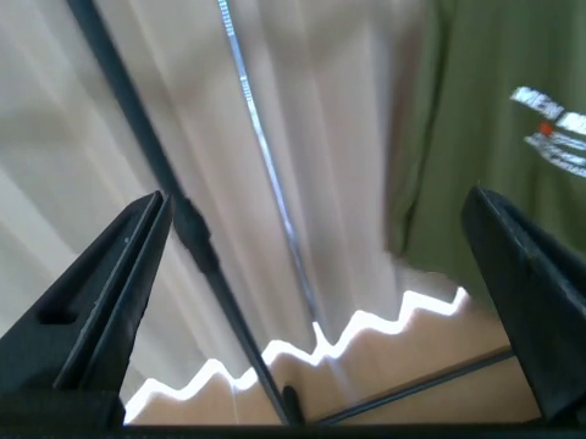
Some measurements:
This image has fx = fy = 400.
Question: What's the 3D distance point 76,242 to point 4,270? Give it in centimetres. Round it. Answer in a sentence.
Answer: Point 4,270 lies at a distance from point 76,242 of about 13 centimetres.

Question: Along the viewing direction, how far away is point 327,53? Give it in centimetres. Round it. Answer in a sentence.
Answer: The estimated depth of point 327,53 from the camera is 55 centimetres.

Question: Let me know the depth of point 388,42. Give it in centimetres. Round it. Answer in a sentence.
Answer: Relative to the camera, point 388,42 sits at a depth of 56 centimetres.

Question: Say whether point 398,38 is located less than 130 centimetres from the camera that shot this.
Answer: Yes.

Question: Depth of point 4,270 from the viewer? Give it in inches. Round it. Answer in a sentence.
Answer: From the viewpoint of this photo, point 4,270 is 25 inches away.

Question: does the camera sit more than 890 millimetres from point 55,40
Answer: No.

